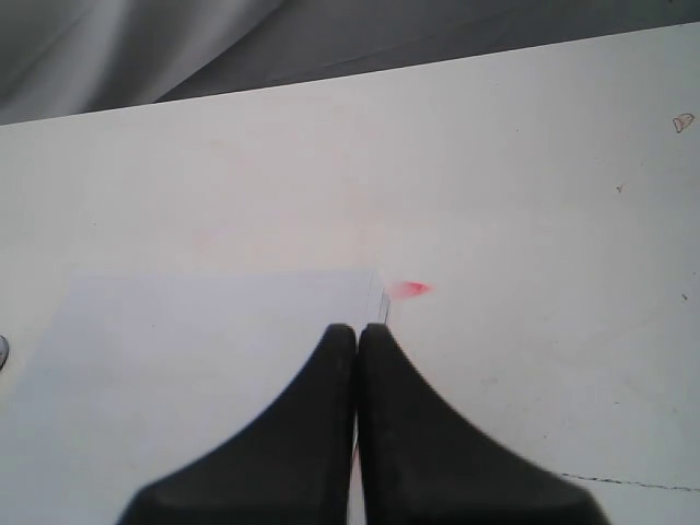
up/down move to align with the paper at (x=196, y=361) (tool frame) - 7 in down
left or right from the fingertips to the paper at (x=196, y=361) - left
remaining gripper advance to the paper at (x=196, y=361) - 11 in
